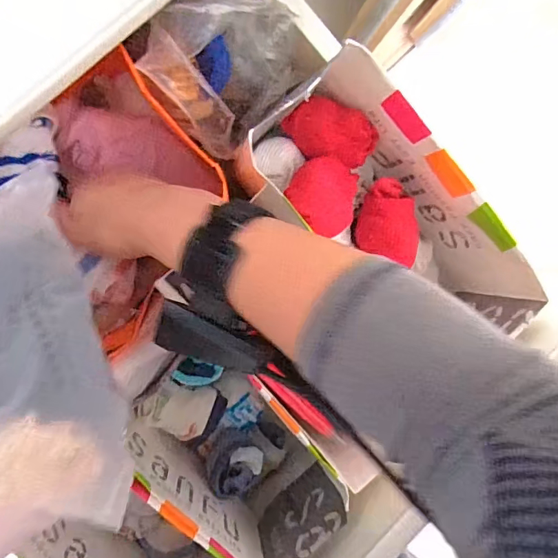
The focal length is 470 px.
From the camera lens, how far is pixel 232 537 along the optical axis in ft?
1.205

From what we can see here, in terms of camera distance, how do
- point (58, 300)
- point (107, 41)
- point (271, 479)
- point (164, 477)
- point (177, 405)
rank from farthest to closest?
point (271, 479), point (177, 405), point (164, 477), point (107, 41), point (58, 300)

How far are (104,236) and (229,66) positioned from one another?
16.6 cm

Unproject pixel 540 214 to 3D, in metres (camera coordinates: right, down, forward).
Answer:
(0.674, -0.166, 1.215)

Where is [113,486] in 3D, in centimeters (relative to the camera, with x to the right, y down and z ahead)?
(-7.7, 9.6, 21.9)

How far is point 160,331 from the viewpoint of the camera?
0.966 ft

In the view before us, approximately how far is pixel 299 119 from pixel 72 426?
0.316 m

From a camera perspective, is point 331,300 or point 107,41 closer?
point 331,300

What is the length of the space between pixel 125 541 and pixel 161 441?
0.332 ft

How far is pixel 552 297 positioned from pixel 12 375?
137.9cm

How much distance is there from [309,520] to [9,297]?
0.945 ft

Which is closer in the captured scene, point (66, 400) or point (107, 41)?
point (66, 400)

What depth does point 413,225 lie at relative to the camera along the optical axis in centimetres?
41.5

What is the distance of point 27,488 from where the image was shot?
185 millimetres

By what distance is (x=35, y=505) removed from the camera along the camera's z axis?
0.612ft

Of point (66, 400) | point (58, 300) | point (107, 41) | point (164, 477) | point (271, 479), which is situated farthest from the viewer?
point (271, 479)

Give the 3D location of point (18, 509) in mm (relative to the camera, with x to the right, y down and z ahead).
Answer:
(-101, 89, 183)

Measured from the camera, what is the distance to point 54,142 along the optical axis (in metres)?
0.406

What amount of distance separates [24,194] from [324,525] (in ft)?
1.026

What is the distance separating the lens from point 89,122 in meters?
0.414

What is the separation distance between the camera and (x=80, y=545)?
371mm

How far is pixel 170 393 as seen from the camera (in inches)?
16.14

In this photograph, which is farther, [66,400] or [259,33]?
[259,33]
